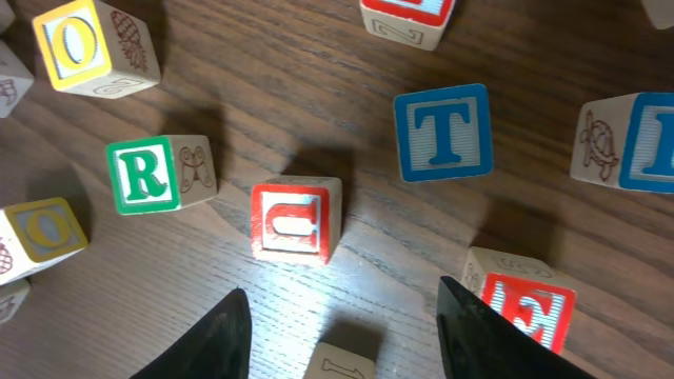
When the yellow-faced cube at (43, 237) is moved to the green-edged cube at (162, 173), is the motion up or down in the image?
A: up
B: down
A

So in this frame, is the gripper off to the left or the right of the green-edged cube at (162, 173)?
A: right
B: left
A

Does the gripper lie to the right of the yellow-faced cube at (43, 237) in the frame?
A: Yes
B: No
A

